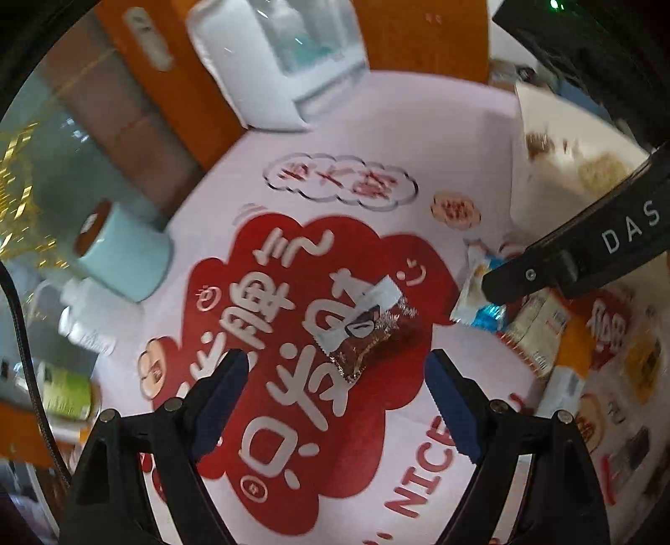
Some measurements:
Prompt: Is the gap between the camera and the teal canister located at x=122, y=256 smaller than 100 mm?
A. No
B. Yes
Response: A. No

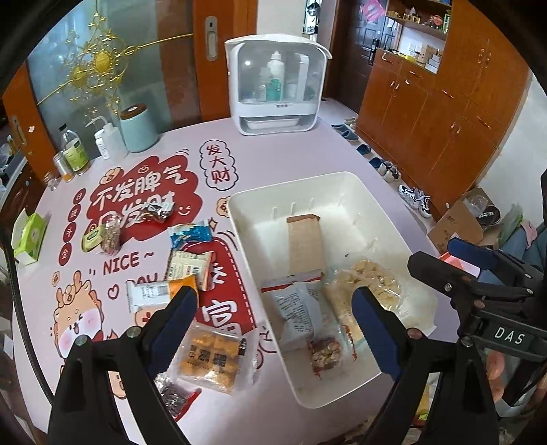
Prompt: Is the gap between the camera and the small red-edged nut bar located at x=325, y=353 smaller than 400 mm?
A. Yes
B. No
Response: A. Yes

